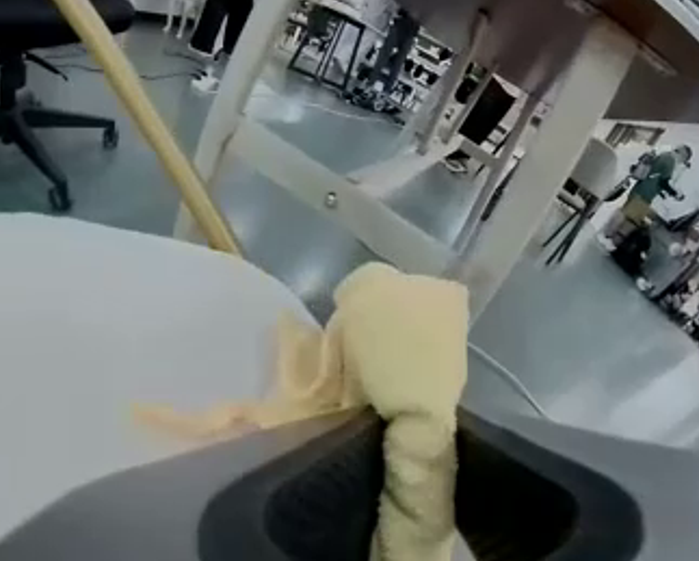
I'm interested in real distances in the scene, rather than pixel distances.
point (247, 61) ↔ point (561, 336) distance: 1.5 metres
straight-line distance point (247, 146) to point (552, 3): 0.4 metres
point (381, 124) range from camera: 2.8 metres
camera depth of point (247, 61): 0.3 metres
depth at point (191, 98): 1.6 metres
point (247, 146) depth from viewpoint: 0.4 metres
